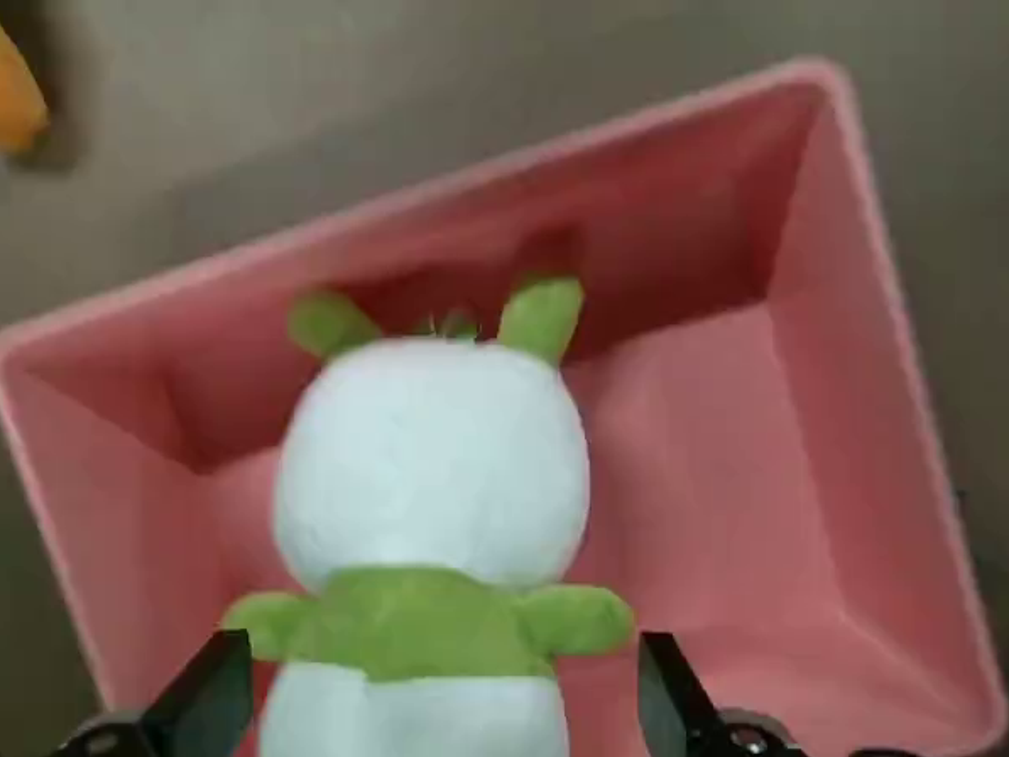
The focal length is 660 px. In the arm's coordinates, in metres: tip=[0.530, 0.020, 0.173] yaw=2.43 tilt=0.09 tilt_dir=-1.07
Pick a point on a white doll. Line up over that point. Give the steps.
White doll: at (433, 497)
Where the gripper would land: (472, 570)
Gap right in the image ≈ -0.013 m
Gap up in the image ≈ 0.022 m
Image right, in the arm's axes = (cos(yaw), sin(yaw)) = (cos(2.43), sin(2.43)) = (-0.757, 0.653)
Image up, in the arm's axes = (-sin(yaw), cos(yaw)) = (-0.653, -0.757)
Move = gap right · image right + gap up · image up = -0.013 · (-0.757, 0.653) + 0.022 · (-0.653, -0.757) = (-0.005, -0.025) m
Goal = tip + move = (0.530, 0.020) + (-0.005, -0.025) = (0.525, -0.005) m
Distance to move = √((-0.005)² + (-0.025)²) = 0.025 m
Lined up already (within 0.02 m)? 0.025 ≥ 0.02, so no
